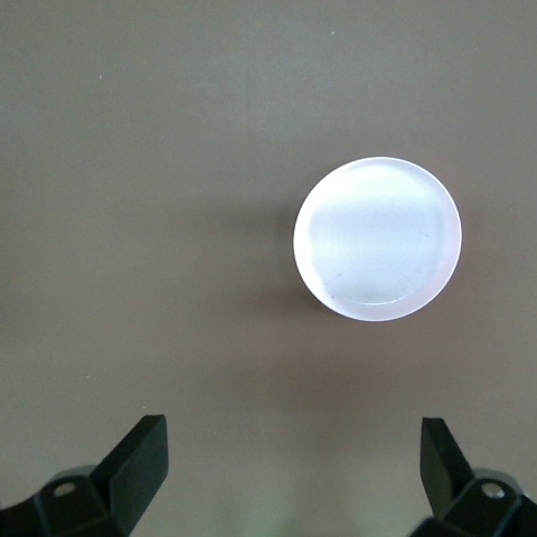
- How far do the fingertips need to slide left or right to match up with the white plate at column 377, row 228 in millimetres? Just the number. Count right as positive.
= +70
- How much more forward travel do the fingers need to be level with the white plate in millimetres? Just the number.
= 332
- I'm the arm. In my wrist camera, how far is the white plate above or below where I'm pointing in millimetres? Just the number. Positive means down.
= -68
